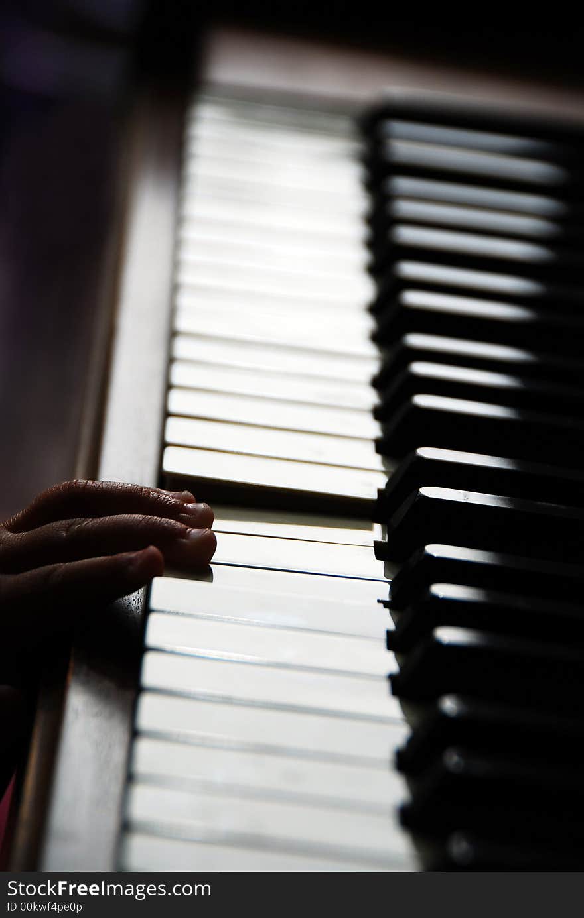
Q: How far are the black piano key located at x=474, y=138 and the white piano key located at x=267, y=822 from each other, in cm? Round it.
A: Estimated: 23 centimeters.
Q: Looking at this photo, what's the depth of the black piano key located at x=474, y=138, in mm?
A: Depth: 410 millimeters.
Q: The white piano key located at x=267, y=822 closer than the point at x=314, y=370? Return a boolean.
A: True
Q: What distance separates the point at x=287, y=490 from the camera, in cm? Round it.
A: The point at x=287, y=490 sits about 31 centimeters away.
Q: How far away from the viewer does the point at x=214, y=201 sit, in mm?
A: The point at x=214, y=201 sits about 379 millimeters away.
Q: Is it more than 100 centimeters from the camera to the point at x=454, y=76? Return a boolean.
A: False
